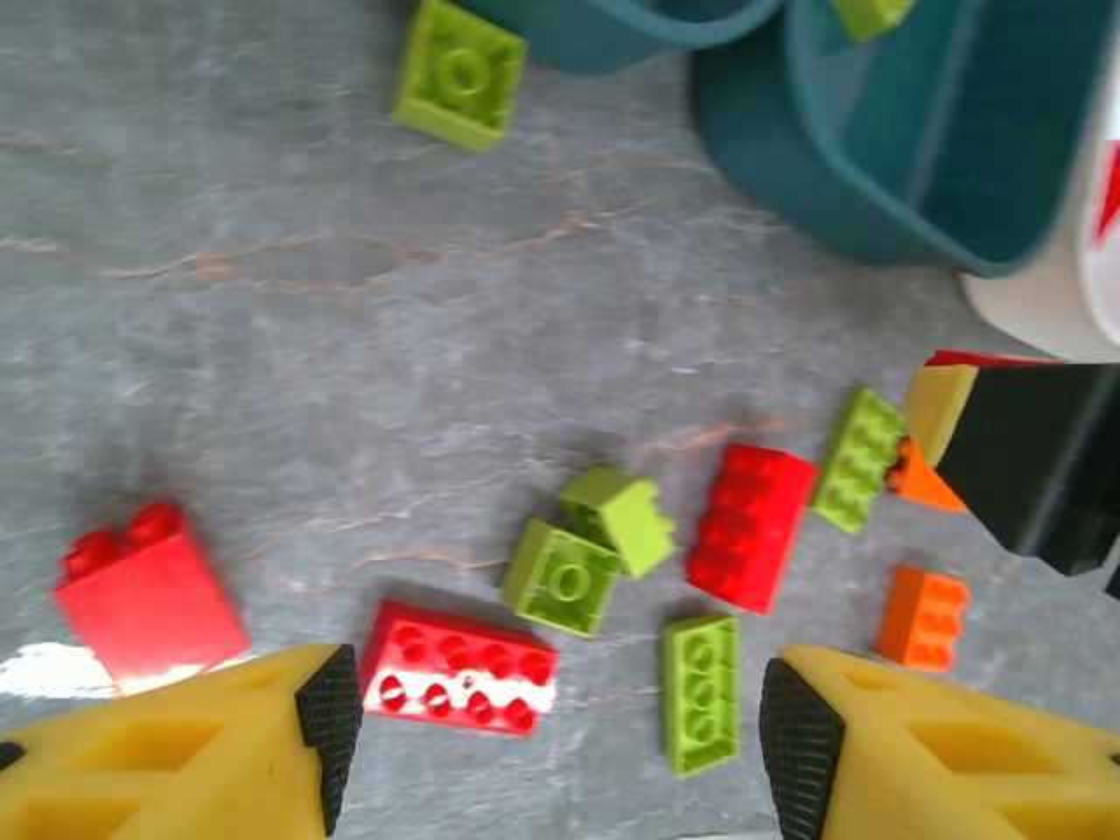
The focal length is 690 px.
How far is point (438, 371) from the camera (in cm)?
23.5
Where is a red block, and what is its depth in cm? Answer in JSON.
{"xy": [433, 665], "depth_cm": 22.5}
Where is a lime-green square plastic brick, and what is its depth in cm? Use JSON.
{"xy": [464, 62], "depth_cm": 21.1}
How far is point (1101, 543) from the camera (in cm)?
18.7
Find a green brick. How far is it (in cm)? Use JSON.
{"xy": [613, 508], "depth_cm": 23.5}
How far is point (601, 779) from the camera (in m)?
0.282
